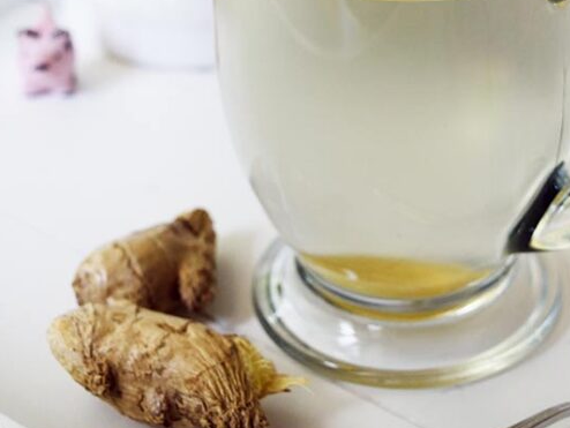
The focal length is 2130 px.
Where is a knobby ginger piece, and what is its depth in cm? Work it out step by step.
Pixel: (165, 369)
Edges: (47, 332), (284, 391)
Apparent size = √((284 − 47)² + (391 − 332)²) = 244 px
Real size ≈ 5.8 cm
Depth = focal length × real size / apparent size = 2130 × 5.8 / 244 = 50.6 cm
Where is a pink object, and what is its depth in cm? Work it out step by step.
Pixel: (46, 58)
Edges: (44, 7), (50, 91)
Apparent size = √((50 − 44)² + (91 − 7)²) = 84 px
Real size ≈ 2.6 cm
Depth = focal length × real size / apparent size = 2130 × 2.6 / 84 = 65.9 cm
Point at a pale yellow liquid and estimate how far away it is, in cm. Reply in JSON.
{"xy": [392, 72], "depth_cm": 49.7}
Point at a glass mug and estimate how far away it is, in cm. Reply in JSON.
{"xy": [424, 62], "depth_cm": 49.5}
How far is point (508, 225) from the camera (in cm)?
52.7
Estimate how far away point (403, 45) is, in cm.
49.3
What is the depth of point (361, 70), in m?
0.498
